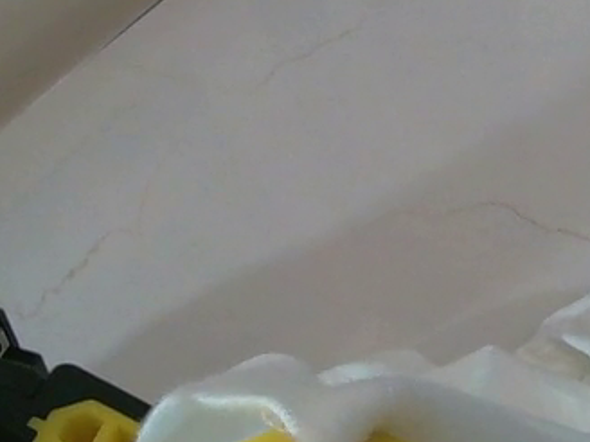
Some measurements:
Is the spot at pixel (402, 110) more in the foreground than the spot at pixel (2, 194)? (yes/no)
yes

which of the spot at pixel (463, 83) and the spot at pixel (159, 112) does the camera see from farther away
the spot at pixel (159, 112)

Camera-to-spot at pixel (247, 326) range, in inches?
~17.2 inches

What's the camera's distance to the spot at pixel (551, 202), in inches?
~16.5 inches

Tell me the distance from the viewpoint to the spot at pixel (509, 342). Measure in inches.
~14.9 inches

